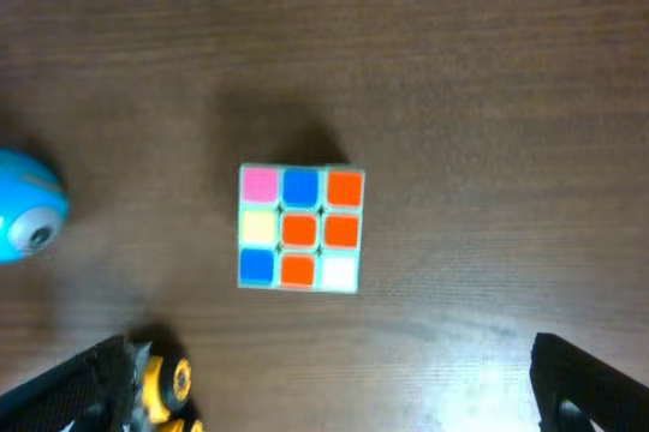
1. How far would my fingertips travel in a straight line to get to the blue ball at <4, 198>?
18.2 cm
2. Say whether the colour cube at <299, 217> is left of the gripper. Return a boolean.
true
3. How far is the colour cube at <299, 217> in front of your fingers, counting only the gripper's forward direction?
8.7 cm
